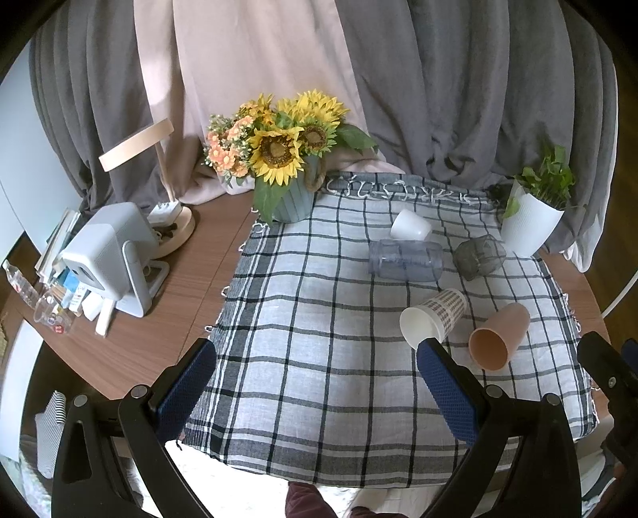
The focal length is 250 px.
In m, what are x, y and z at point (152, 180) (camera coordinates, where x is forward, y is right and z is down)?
(0.626, -0.531, -0.292)

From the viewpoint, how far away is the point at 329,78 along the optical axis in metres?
0.39

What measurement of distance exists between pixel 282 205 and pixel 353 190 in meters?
0.20

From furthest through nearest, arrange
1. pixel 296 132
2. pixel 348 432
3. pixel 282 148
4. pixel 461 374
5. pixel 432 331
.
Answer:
pixel 282 148
pixel 296 132
pixel 432 331
pixel 348 432
pixel 461 374

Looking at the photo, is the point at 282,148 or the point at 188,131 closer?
the point at 282,148

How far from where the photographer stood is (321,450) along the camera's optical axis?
0.24 m

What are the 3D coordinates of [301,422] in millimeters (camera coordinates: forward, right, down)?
(264, -19, 191)

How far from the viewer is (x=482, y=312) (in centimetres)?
34.2

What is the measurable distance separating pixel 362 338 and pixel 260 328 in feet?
0.49

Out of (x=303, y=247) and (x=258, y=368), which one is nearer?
(x=258, y=368)

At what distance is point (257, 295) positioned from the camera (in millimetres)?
398

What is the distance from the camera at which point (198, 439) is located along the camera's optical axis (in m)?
0.24

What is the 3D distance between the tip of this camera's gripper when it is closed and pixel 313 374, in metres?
0.20

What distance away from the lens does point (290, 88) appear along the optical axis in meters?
0.42

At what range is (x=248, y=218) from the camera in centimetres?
55.7

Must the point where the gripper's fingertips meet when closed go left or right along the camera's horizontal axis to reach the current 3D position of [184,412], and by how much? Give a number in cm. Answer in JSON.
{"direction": "left", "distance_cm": 4.9}

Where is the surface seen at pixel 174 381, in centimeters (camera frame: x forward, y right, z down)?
(7.1, -5.1, 4.0)

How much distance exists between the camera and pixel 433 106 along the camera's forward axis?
384mm

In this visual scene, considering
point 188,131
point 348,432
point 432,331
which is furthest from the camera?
point 188,131

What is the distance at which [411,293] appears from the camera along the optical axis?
38.1 cm

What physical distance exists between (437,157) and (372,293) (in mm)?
374

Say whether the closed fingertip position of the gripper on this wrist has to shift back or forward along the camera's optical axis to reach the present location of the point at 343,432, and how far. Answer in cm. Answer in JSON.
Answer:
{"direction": "forward", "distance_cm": 12.1}

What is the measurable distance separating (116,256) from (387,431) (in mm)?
471

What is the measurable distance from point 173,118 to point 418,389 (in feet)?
2.53

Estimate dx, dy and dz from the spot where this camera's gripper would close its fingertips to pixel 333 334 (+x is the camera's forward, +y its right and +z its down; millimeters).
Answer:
(215, 26, 58)

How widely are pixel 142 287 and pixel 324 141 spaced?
394 mm

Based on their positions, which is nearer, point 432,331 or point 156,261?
point 432,331
